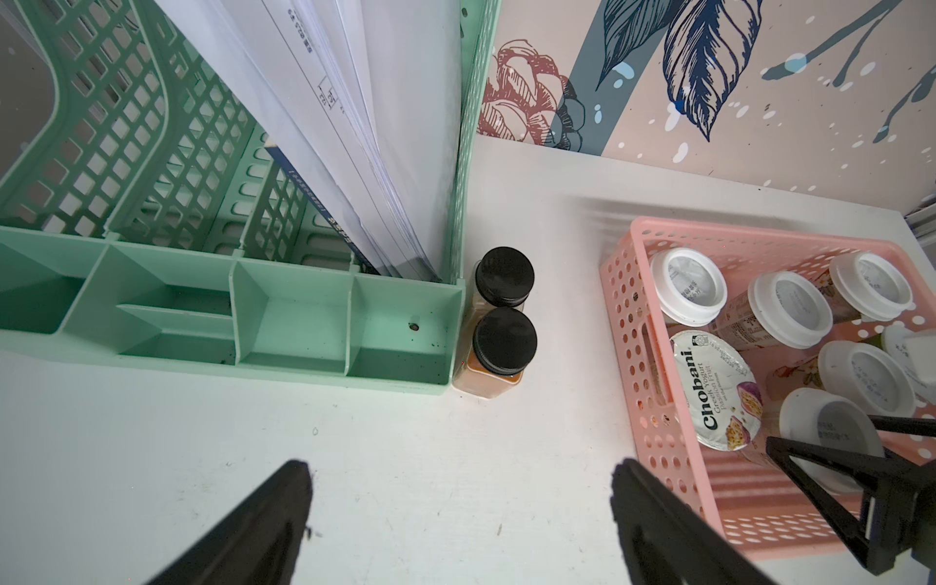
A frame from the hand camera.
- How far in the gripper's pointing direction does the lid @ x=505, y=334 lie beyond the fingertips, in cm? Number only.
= 12
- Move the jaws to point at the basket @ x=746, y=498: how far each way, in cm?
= right 27, down 22
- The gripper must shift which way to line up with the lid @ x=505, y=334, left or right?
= right
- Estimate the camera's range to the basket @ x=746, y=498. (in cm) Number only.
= 31
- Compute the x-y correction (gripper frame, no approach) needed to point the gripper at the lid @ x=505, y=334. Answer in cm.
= right 3, down 4
